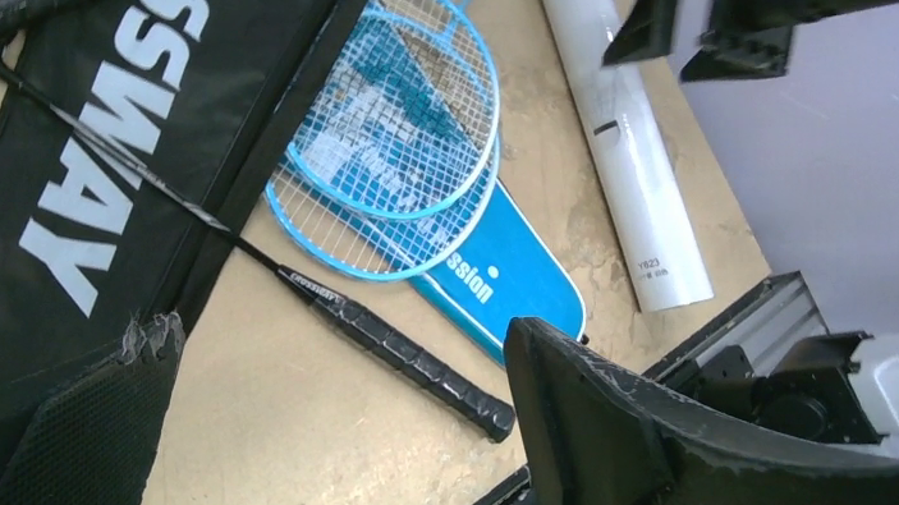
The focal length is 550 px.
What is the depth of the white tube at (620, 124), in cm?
51.0
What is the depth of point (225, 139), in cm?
37.1
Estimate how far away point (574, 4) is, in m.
0.57
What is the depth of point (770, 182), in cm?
68.3
